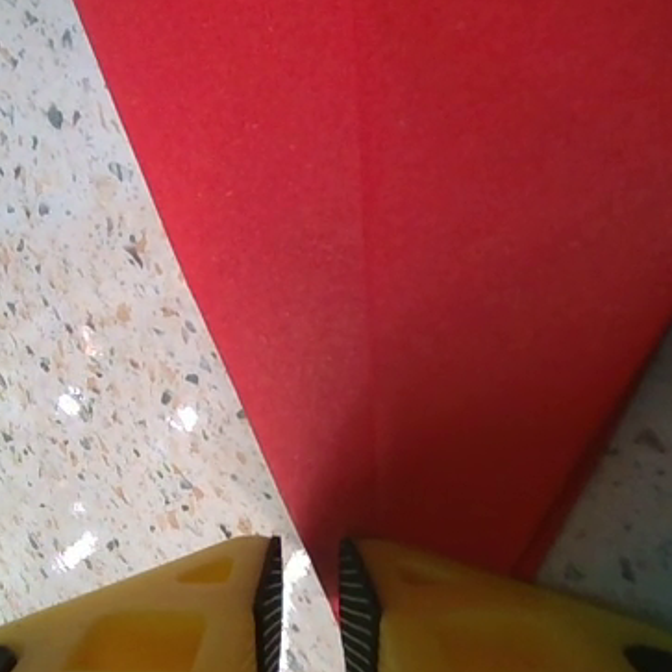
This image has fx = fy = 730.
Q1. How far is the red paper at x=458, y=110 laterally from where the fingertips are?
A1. 0.012 metres right

